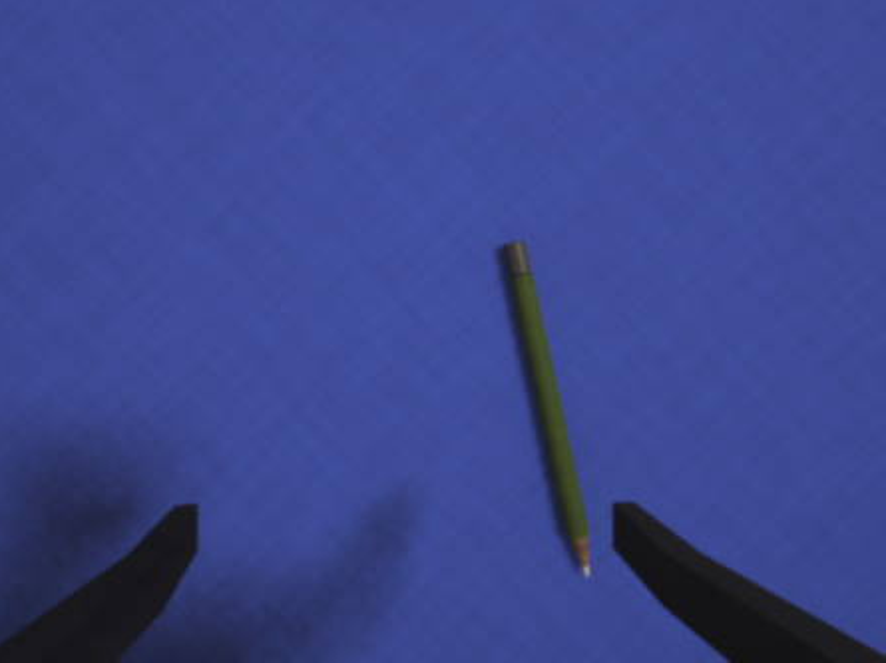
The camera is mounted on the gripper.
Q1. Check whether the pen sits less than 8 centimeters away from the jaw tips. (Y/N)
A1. N.

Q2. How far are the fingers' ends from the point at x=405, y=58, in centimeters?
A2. 18.6 centimeters.

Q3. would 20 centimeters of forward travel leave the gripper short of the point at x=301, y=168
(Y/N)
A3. N.

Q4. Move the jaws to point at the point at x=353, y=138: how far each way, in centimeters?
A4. Left 1.5 centimeters, then up 11.5 centimeters.

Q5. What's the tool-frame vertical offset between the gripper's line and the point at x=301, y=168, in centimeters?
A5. Up 10.2 centimeters.

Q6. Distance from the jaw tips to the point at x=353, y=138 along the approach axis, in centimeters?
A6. 11.0 centimeters.

